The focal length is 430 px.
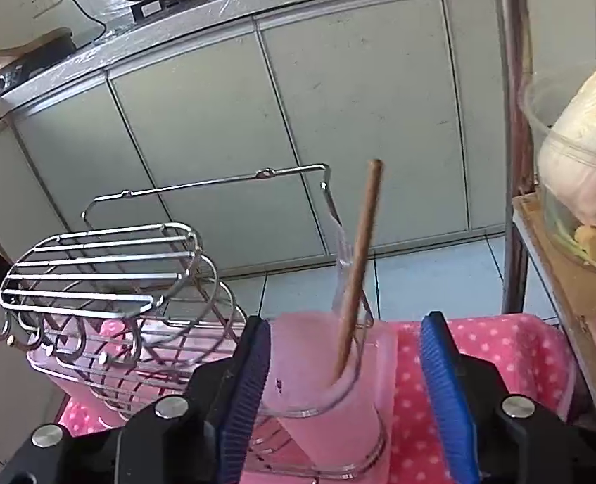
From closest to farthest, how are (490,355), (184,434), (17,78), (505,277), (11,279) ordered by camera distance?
(184,434) < (11,279) < (490,355) < (505,277) < (17,78)

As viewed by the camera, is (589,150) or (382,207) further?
(382,207)

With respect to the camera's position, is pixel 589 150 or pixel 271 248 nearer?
pixel 589 150

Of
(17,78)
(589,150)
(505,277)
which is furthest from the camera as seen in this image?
(17,78)

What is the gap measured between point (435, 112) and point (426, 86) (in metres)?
0.069

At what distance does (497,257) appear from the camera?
1100 millimetres

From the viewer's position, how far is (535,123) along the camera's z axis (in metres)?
0.345

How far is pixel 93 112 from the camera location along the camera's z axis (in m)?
0.992

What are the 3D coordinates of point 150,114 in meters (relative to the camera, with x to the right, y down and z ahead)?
(-0.367, -0.305, 0.988)

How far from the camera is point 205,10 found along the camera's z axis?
2.668 ft

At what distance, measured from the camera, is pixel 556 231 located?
405 millimetres

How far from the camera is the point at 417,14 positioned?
2.570ft

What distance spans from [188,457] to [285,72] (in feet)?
3.027

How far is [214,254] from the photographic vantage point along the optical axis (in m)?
1.256

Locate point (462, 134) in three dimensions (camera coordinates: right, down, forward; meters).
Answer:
(0.384, -0.252, 0.945)

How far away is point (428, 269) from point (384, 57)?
1.908 feet

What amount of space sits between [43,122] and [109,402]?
1013 mm

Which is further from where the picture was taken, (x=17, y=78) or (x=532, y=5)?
(x=17, y=78)

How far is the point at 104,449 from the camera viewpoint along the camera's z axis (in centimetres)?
7.4

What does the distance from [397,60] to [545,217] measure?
0.562 meters

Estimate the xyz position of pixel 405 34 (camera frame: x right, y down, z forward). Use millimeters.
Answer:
(219, -435, 815)

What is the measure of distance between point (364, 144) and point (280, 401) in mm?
853

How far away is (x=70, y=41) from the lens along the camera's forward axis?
1110mm
